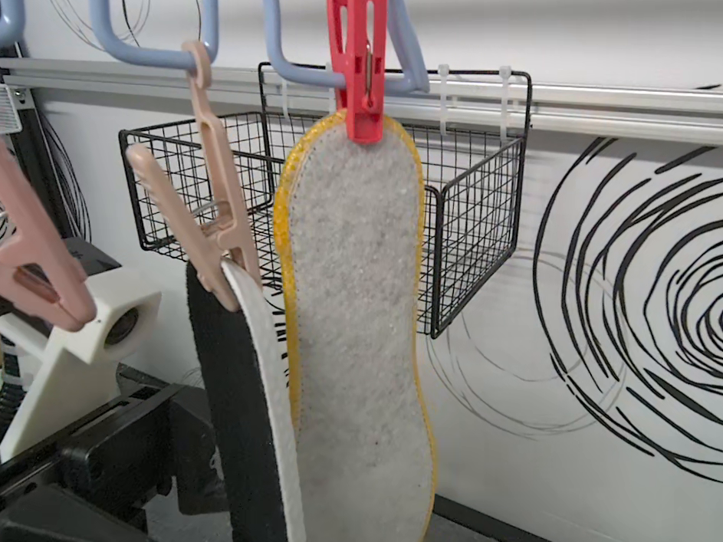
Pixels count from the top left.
Operator: Quick one: the yellow-rimmed insole near [359, 366] nearer the lens than the spot at [418, 10]? (yes/no)
Robot: yes
Operator: Where along the depth axis is the spot at [294, 344], counting from the camera in inches?
Robot: ~7.4 inches
Operator: 10 inches — is the spot at [37, 283] closer than that to the camera? (yes/no)
Robot: yes
Operator: How far are the yellow-rimmed insole near [359, 366] and the spot at [418, 10] from each other in inches?
Robot: ~12.9 inches
Operator: Can you tell how far the spot at [330, 186] is from the camera in inches?
Robot: ~6.9 inches
